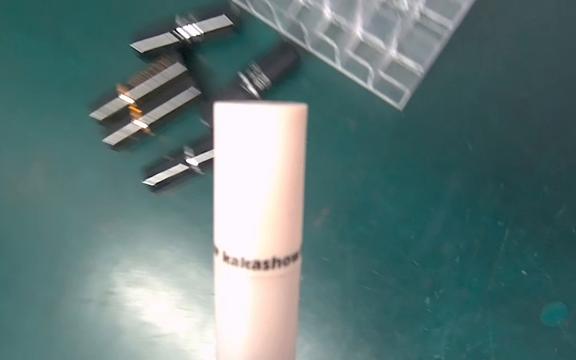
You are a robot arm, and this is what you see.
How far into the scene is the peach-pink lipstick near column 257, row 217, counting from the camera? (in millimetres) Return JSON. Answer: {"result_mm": 75}
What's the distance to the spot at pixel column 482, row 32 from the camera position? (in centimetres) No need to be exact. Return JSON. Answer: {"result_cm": 24}
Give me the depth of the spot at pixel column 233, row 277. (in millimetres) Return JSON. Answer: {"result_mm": 77}
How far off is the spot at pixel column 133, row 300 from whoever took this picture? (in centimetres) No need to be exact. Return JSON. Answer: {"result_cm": 26}
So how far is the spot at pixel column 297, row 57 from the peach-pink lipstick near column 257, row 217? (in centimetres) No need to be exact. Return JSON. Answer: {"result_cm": 19}
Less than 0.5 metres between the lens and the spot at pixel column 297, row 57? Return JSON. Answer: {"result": true}
